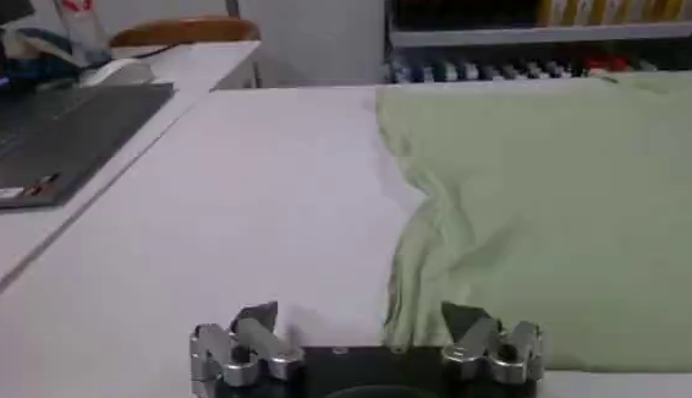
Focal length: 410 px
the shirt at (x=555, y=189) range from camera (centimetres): 34.0
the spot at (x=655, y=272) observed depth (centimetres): 25.1
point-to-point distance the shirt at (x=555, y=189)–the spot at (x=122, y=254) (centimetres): 34.8
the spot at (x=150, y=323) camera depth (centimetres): 23.5
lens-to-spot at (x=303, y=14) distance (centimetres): 177.0
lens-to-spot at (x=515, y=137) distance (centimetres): 43.2
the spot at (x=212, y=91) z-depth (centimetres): 64.9
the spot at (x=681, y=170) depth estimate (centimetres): 35.7
